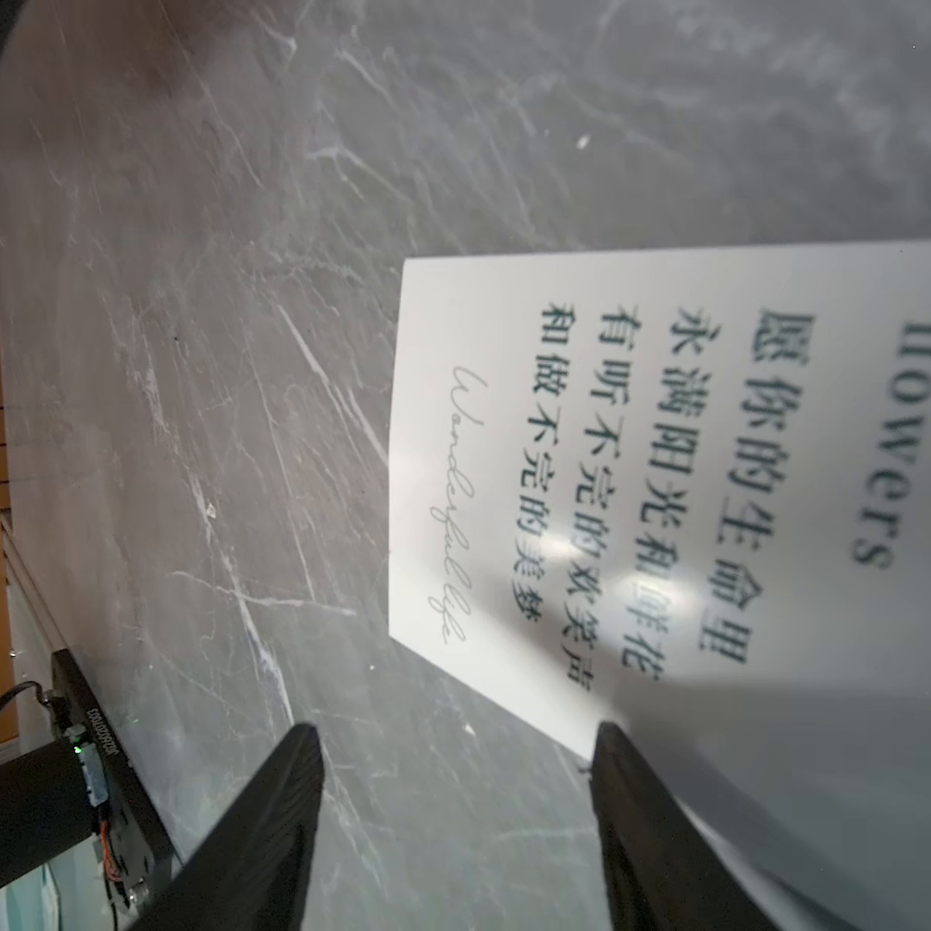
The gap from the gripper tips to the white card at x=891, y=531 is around 7.6 centimeters.
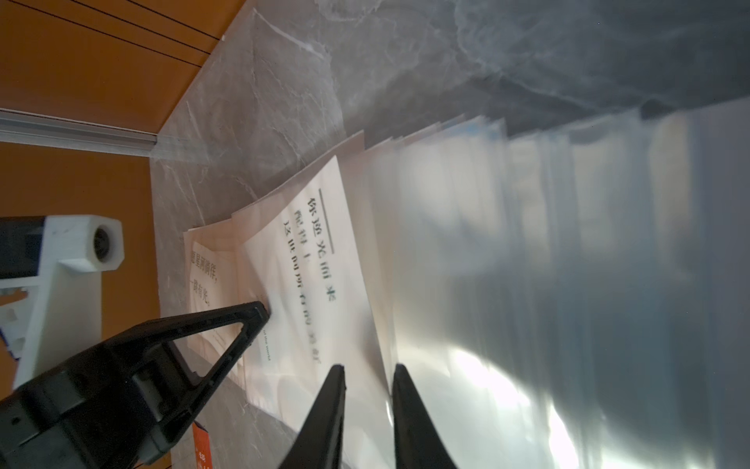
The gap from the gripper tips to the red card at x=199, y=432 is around 44.9 centimeters.
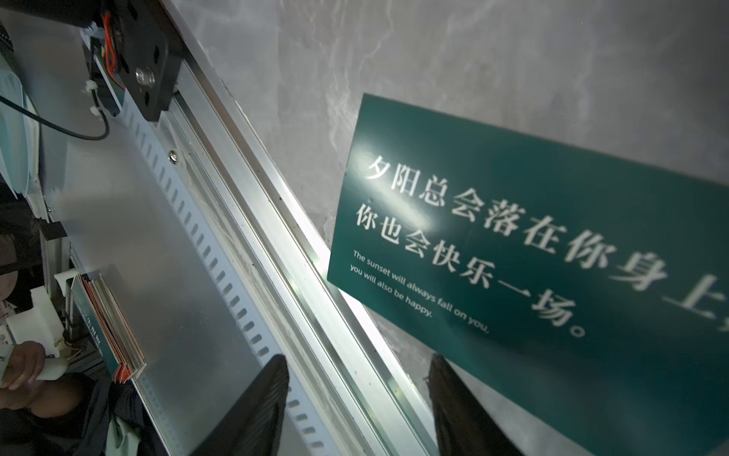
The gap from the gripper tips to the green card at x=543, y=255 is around 7.6 centimeters.
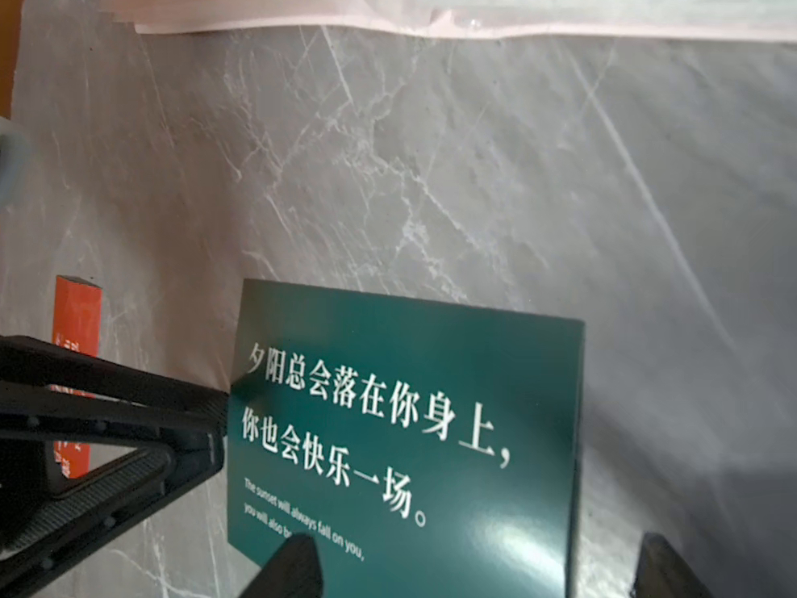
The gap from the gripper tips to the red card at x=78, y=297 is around 33.5 centimeters.
